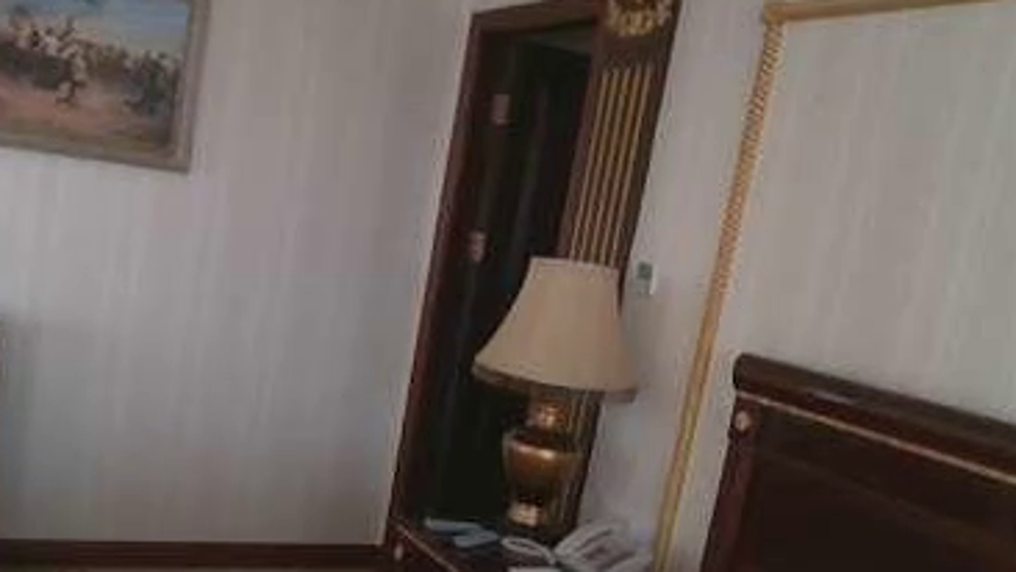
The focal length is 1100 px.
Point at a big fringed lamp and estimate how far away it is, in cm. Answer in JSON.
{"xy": [559, 351], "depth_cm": 270.4}
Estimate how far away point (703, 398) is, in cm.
265.8
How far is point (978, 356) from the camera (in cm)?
201.6
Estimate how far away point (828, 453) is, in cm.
225.9
